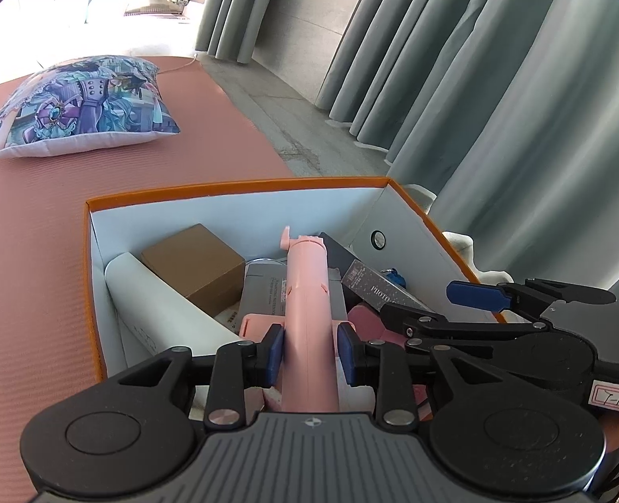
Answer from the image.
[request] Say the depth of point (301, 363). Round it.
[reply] 0.12 meters
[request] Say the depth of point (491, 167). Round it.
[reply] 0.40 meters
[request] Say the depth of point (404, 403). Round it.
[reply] 0.06 meters
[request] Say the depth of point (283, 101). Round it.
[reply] 0.72 meters
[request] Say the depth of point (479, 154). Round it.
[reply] 0.40 meters
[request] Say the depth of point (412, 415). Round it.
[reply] 0.06 meters
